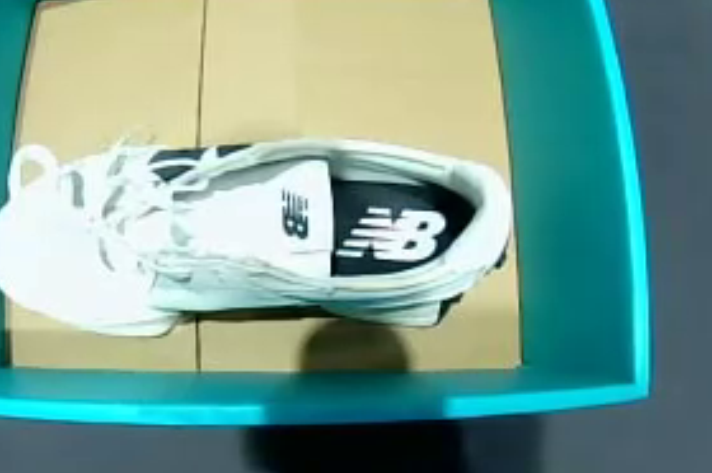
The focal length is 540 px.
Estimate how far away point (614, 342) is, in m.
0.23
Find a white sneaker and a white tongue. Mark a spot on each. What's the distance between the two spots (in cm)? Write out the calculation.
White sneaker: at (125, 237), depth ≈ 23.8 cm
White tongue: at (265, 212), depth ≈ 24.0 cm
Offset across the image ≈ 6.7 cm
Depth offset = 24.0 - 23.8 = 0.2 cm
Straight-line distance = √(offset across the image² + depth offset²) = √(6.7² + 0.2²) = 6.7 cm
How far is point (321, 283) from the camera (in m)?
0.24
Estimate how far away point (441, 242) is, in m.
0.29
